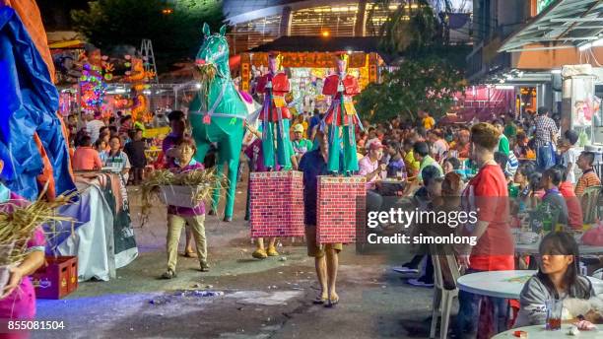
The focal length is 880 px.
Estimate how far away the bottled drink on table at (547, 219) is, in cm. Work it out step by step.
Opposite edges: (547, 203), (547, 232)
Real size ≈ 23.9 cm
Size in the image = 232 - 203 = 29 px
Depth = focal length × real size / size in the image = 880 × 23.9 / 29 = 725.2 cm
